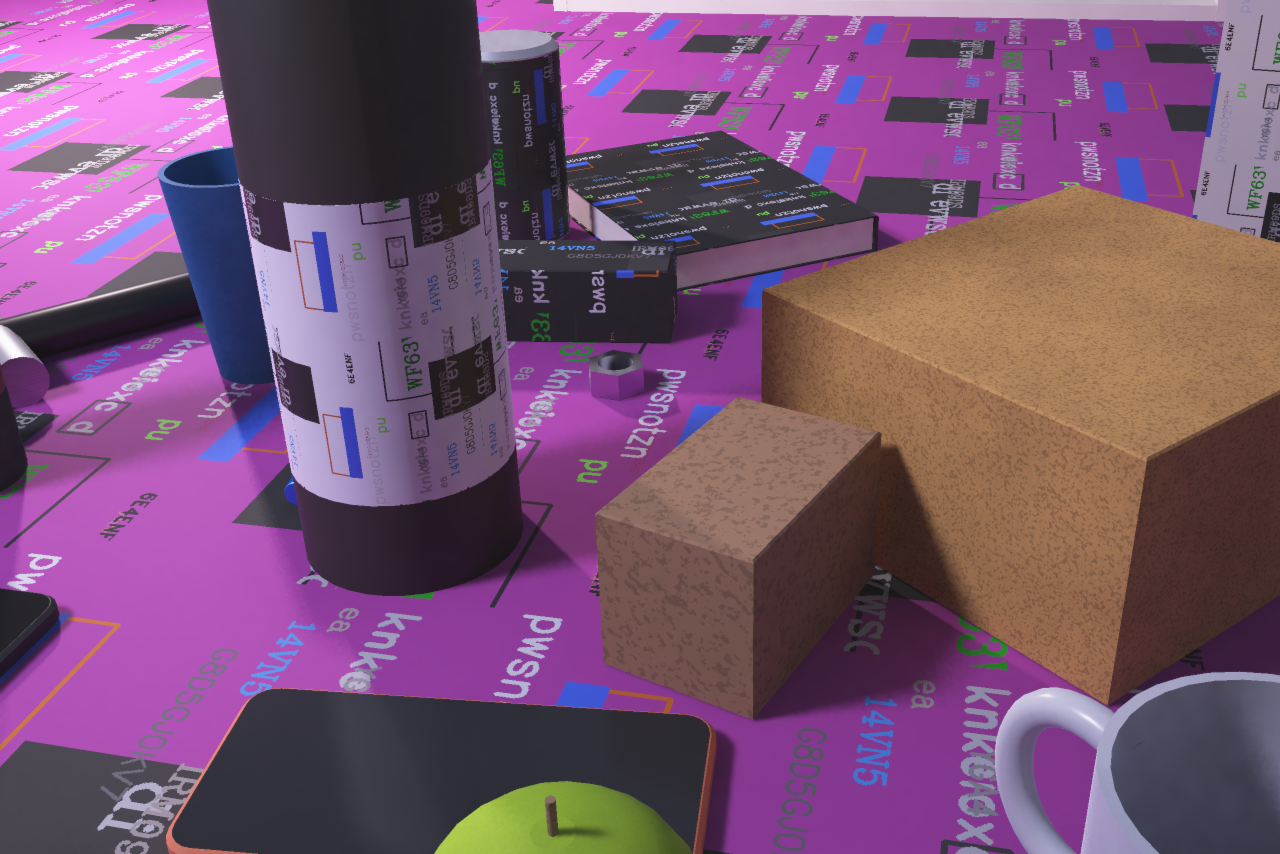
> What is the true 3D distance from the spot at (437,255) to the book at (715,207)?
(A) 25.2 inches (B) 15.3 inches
(B)
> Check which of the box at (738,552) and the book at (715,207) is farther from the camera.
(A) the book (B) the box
(A)
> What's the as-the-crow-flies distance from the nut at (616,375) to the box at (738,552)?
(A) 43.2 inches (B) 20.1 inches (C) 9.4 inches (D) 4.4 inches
(C)
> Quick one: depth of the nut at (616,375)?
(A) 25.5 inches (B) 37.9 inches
(A)
